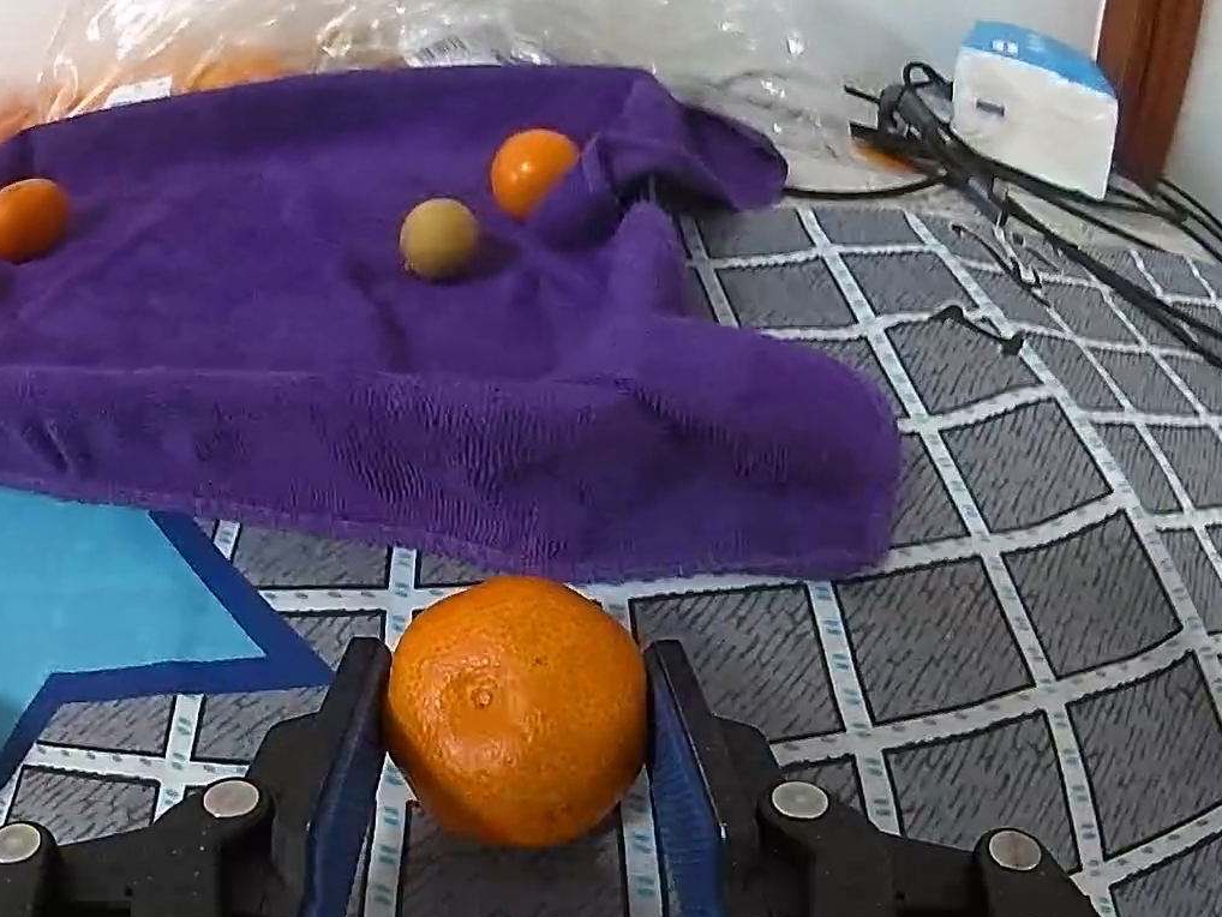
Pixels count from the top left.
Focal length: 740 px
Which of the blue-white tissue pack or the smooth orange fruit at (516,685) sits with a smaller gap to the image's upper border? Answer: the blue-white tissue pack
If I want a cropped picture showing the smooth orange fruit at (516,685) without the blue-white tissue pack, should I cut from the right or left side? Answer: right
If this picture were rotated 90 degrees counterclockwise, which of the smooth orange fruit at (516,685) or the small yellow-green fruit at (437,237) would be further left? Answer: the small yellow-green fruit
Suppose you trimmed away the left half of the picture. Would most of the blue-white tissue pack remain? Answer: yes
